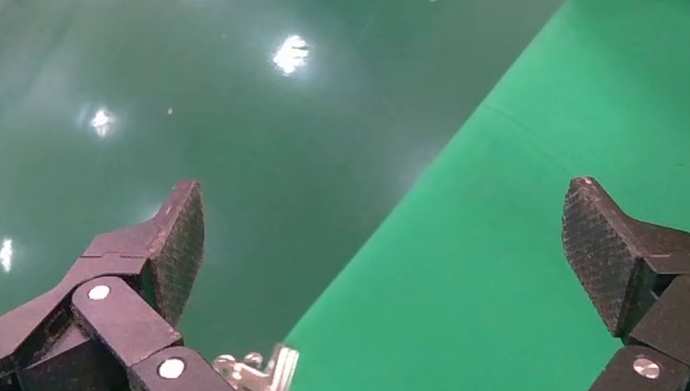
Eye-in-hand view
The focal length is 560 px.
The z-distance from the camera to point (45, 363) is 9.7 cm.
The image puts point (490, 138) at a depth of 35.3 cm.
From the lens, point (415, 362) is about 35.2 cm away.
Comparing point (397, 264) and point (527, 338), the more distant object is point (397, 264).
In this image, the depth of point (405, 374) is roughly 35.3 cm.
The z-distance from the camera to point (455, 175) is 36.1 cm.
